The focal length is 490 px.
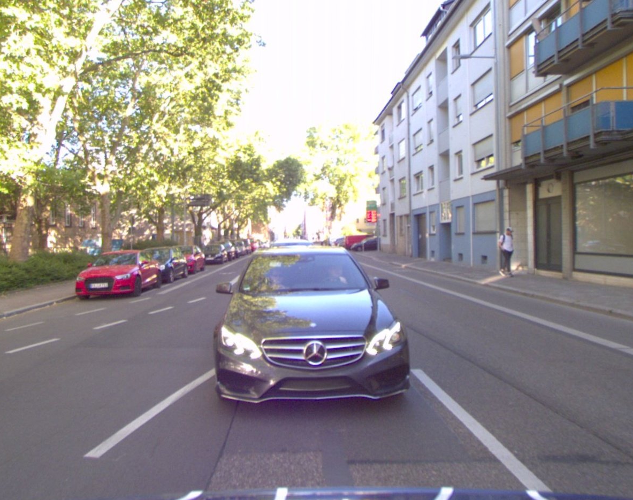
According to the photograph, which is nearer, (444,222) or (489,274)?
(489,274)

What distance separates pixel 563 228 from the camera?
16001 millimetres

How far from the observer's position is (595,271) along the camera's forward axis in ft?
48.0

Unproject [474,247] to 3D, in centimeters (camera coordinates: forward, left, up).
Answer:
(2342, -731, 12)

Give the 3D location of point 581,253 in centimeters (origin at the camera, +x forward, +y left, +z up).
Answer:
(1558, -806, -9)

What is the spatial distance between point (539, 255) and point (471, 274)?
10.4 ft

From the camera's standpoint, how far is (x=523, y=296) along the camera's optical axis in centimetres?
1376

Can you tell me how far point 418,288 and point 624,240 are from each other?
249 inches

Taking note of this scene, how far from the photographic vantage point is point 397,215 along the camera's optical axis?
39815mm

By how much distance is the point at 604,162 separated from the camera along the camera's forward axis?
13674 mm

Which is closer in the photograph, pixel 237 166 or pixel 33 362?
pixel 33 362

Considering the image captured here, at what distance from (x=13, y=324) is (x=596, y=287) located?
50.0 ft

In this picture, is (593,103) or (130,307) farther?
(593,103)

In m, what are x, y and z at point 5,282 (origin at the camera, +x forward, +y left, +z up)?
(14.36, 9.61, -0.99)

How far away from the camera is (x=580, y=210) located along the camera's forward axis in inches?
610

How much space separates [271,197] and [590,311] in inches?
2489

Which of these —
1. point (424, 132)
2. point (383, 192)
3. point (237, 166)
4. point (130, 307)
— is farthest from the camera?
point (383, 192)

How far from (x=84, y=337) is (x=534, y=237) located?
15.2m

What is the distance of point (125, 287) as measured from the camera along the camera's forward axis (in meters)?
13.7

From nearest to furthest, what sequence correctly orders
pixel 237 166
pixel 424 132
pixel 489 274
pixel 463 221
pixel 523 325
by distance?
pixel 523 325, pixel 489 274, pixel 463 221, pixel 424 132, pixel 237 166

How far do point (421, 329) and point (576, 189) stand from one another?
30.7ft

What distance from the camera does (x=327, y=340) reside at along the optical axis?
4.29 meters

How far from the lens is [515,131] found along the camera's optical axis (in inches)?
758
